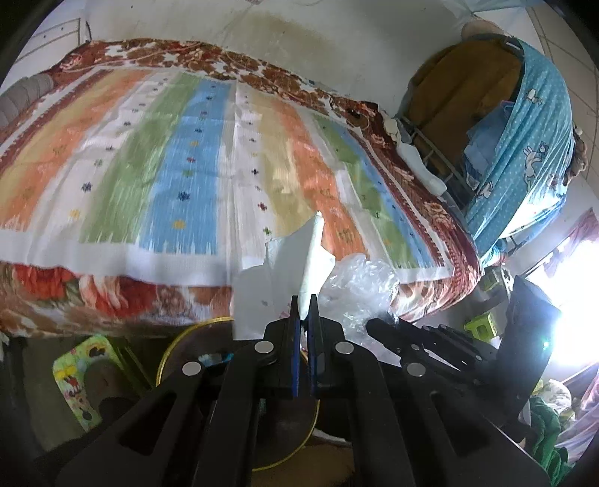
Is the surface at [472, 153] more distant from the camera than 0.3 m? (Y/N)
Y
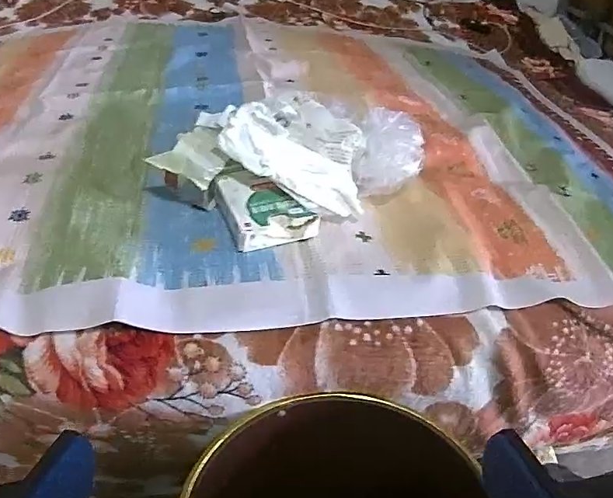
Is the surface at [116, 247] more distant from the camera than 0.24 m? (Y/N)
Y
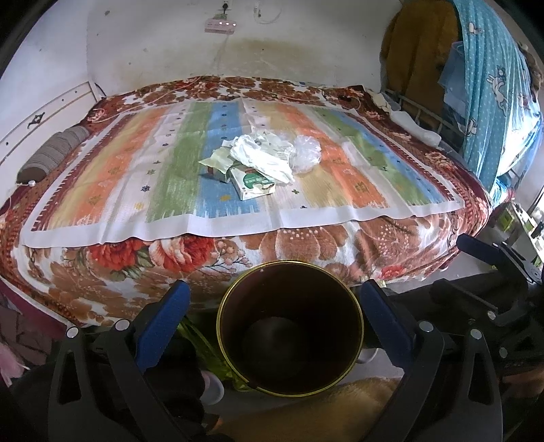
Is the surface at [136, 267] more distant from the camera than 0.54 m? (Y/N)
N
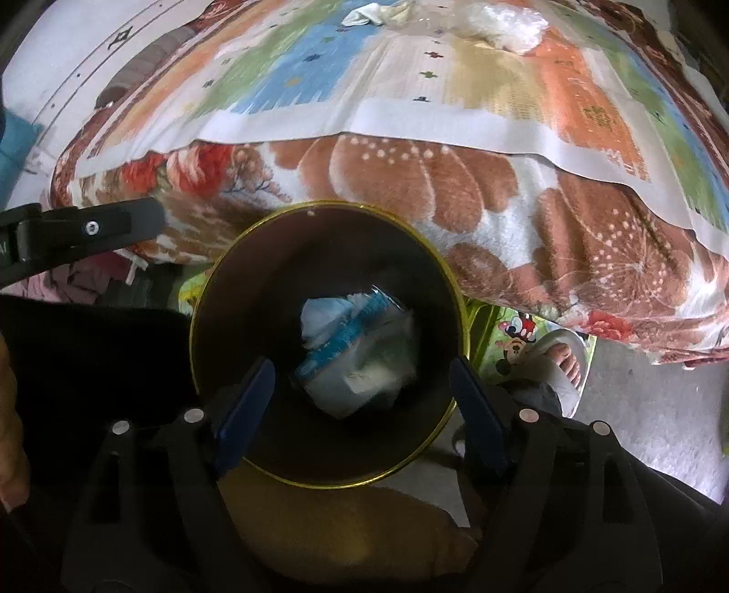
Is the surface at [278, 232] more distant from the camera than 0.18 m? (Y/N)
Y
